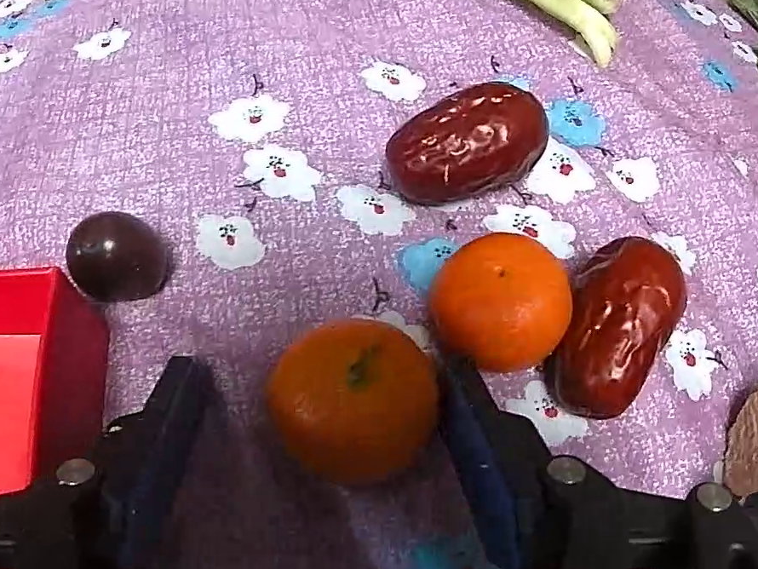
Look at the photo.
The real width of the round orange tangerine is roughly 0.034 metres.
